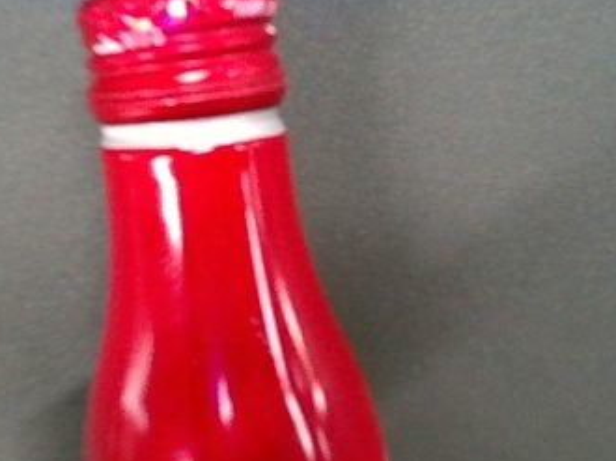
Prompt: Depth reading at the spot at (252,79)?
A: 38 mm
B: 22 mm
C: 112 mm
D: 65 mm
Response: C

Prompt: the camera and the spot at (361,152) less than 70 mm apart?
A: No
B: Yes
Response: A

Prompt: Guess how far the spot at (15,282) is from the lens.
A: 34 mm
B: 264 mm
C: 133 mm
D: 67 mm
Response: C

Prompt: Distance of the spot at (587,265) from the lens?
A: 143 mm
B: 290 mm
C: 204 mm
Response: A

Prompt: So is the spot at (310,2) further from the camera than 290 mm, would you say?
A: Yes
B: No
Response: B

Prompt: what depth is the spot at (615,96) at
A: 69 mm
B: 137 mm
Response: B

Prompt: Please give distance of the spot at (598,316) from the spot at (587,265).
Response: 11 mm

